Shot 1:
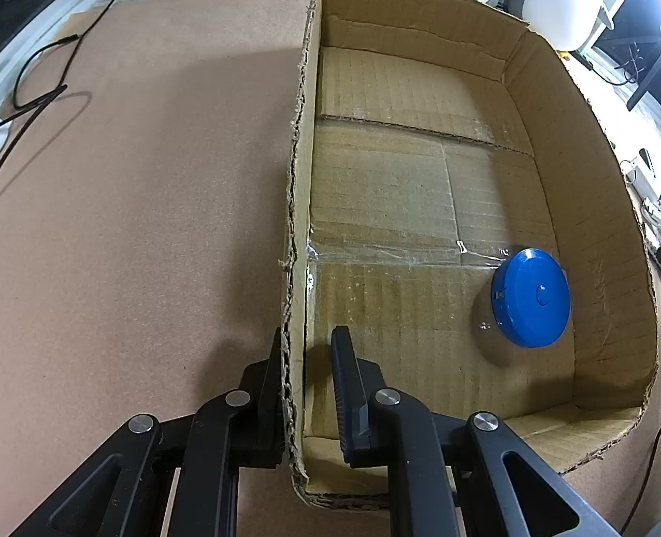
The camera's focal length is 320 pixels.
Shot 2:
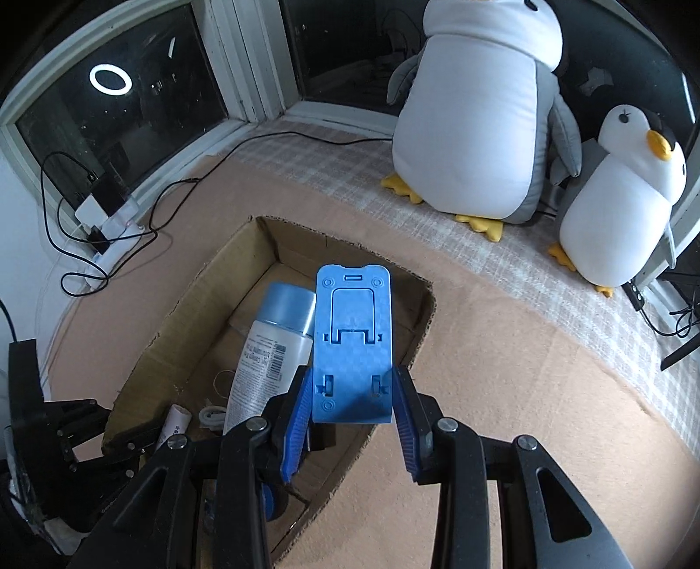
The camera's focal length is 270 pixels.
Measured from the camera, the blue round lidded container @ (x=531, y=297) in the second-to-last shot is 131 mm away.
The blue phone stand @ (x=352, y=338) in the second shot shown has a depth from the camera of 122 mm.
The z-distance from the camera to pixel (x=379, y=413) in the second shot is 112 mm.
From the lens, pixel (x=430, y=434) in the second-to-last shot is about 67 mm away.
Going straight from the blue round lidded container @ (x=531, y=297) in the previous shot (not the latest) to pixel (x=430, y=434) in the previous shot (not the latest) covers 100 mm.
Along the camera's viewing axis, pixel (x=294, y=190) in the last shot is 317 mm out.
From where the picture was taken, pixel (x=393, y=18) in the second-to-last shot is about 171 mm away.
